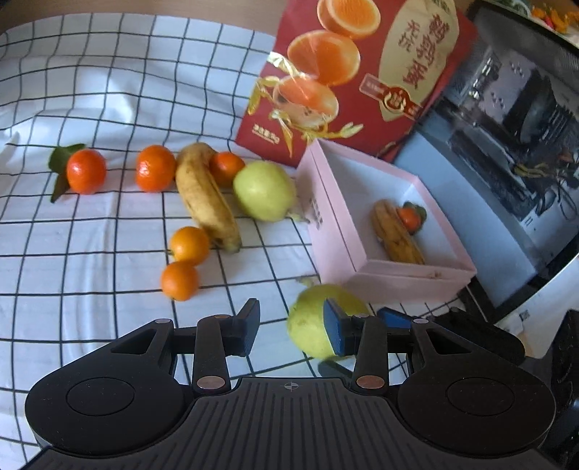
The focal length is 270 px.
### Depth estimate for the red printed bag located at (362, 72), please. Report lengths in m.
0.284 meters

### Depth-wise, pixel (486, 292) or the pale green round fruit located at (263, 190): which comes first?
the pale green round fruit located at (263, 190)

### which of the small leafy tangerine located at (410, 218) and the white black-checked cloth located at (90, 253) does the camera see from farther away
the small leafy tangerine

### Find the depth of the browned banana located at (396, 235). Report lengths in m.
0.322 meters

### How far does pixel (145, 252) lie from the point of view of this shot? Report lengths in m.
0.209 meters

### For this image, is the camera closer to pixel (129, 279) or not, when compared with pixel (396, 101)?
yes

